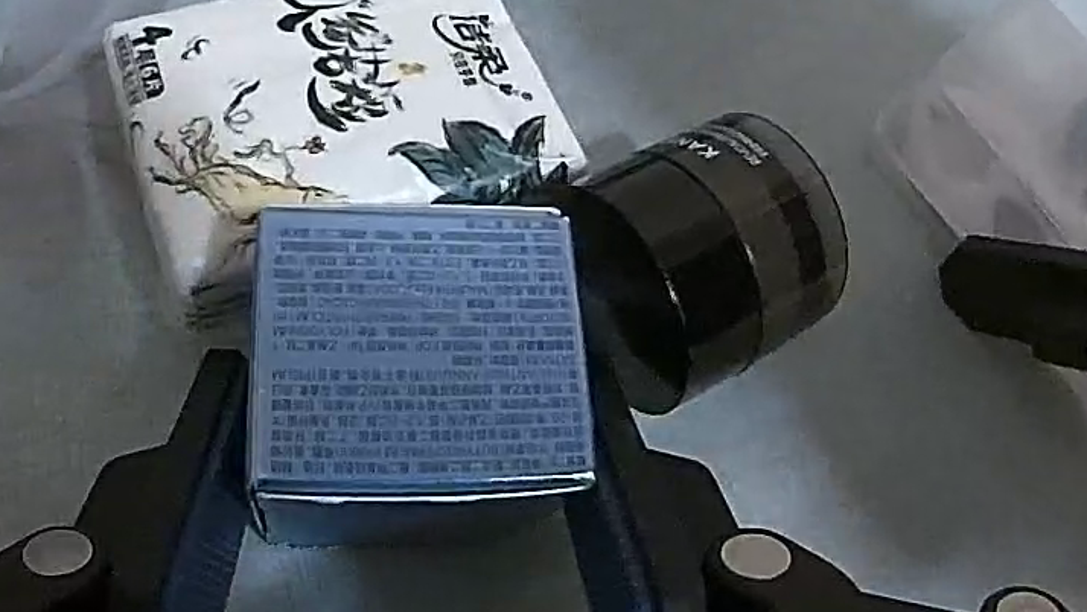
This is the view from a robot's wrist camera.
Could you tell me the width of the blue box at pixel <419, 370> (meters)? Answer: Somewhere near 0.036 meters.
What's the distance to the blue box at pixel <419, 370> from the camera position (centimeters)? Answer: About 10.0 centimeters.
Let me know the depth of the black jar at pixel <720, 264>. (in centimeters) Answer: 12.1 centimeters, roughly.
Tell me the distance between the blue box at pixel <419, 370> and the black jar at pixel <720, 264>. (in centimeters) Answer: Just about 4.6 centimeters.
